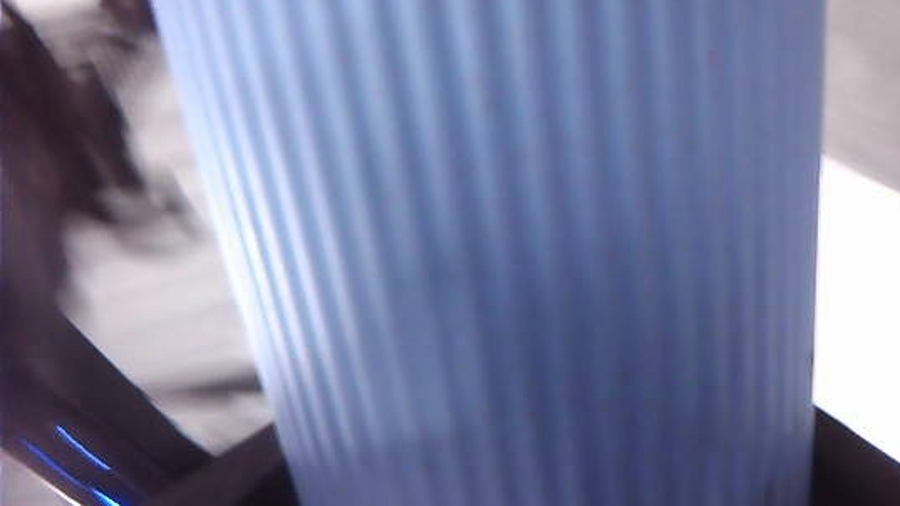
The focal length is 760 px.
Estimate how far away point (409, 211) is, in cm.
6.6
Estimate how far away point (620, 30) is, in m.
0.062
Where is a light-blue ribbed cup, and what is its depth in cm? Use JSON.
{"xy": [496, 64], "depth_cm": 6.2}
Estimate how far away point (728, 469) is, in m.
0.079
